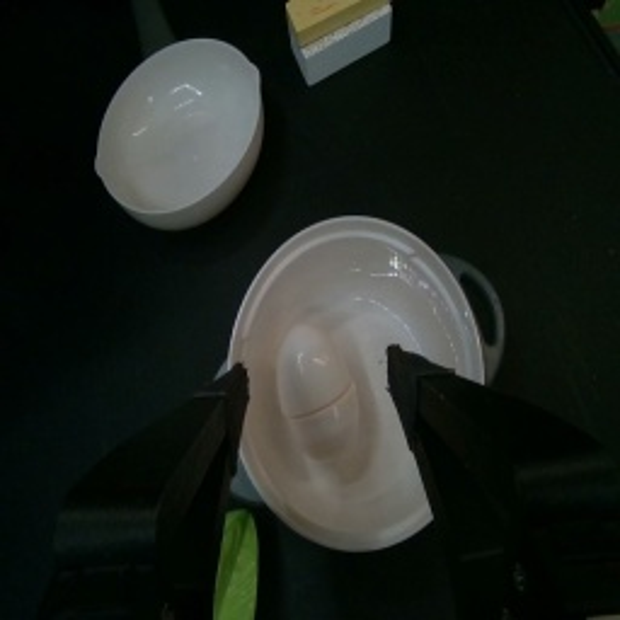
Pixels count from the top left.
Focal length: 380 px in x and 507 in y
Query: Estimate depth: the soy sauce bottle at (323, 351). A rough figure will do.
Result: I can't find the soy sauce bottle in this picture.
Query: I want the one farther from the camera, point (509, 83) or point (570, 306).
Result: point (509, 83)
Query: Locate a white bowl and estimate the distance from the camera (inches).
Result: (180, 134), 11in
Query: Between point (318, 115) and point (102, 408), how far is it? A rough figure will do.
Result: 8in
